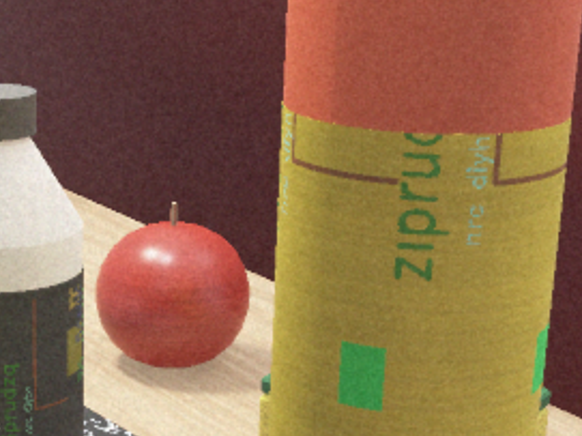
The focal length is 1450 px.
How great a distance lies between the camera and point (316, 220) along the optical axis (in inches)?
15.00

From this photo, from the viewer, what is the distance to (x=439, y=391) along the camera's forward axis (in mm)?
380

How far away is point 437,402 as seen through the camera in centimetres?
38.1

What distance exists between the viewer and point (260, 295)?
72.7 cm

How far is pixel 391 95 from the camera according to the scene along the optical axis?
0.362m

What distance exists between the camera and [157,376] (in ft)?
2.000

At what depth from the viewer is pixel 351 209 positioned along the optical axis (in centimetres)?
37.3
